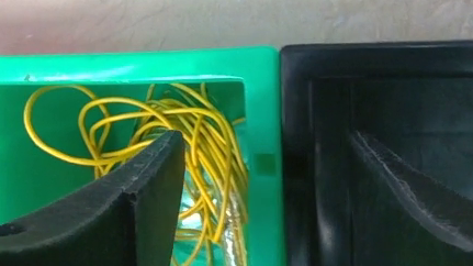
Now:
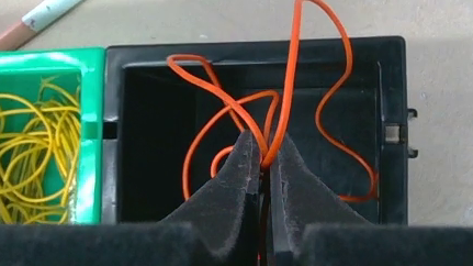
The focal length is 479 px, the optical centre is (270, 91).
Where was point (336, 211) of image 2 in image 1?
on the gripper
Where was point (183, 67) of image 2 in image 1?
moved
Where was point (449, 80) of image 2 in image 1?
out of view
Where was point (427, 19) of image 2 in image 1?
out of view
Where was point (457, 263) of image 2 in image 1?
on the gripper
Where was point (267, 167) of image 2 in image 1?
on the gripper
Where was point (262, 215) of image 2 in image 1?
on the gripper
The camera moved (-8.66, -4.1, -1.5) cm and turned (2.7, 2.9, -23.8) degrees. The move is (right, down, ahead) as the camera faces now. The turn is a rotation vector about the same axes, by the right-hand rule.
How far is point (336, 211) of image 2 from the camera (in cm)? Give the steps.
In image 1: it moves with the camera, so can't triangulate
Estimated depth ≈ 8.4 cm
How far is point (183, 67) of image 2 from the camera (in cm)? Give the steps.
In image 1: it moved, so can't triangulate
Estimated depth ≈ 19.1 cm
